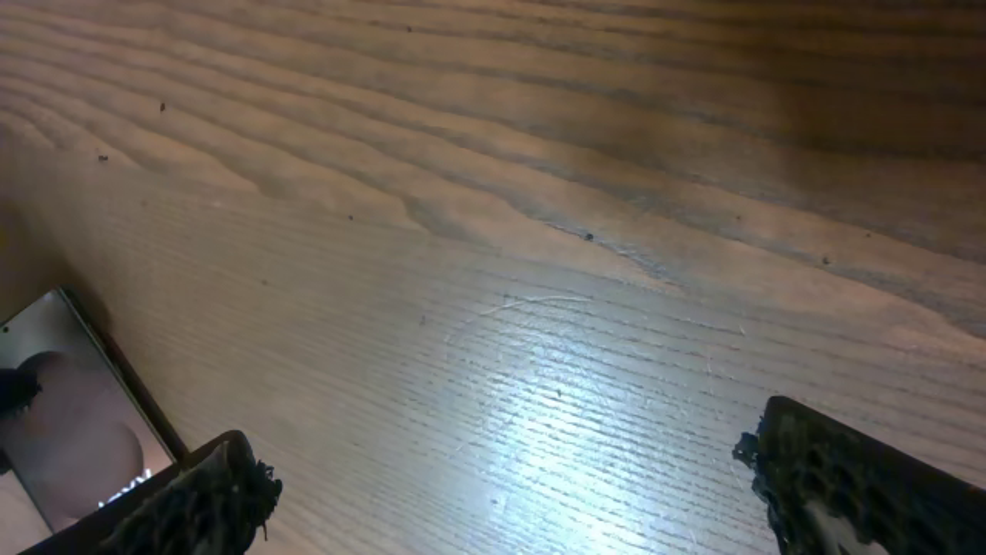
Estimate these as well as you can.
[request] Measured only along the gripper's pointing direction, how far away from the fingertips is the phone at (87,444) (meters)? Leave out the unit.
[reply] 0.153
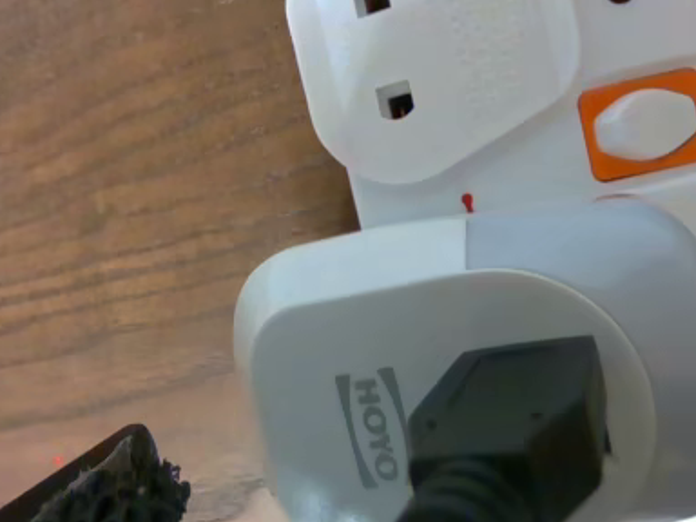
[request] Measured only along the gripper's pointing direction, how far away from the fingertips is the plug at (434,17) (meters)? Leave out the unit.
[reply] 0.032
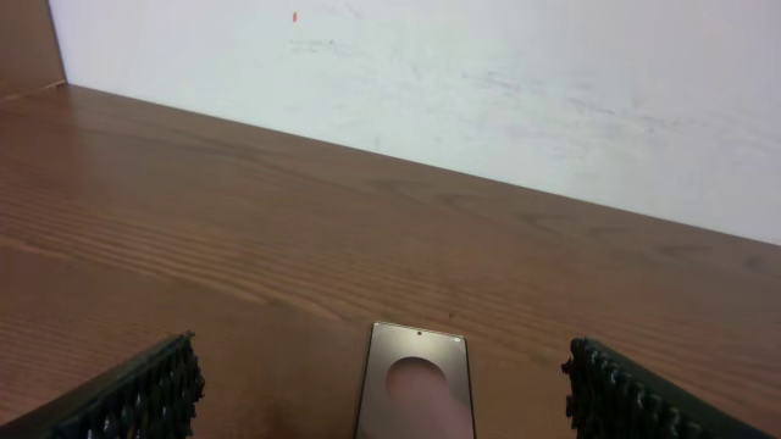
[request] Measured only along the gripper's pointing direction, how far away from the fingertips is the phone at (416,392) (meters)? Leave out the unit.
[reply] 0.122
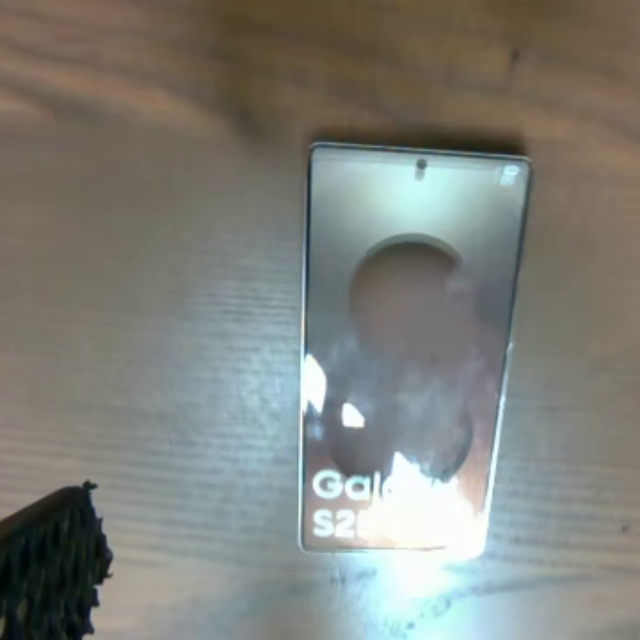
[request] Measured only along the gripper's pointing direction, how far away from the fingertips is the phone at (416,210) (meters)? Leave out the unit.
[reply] 0.130
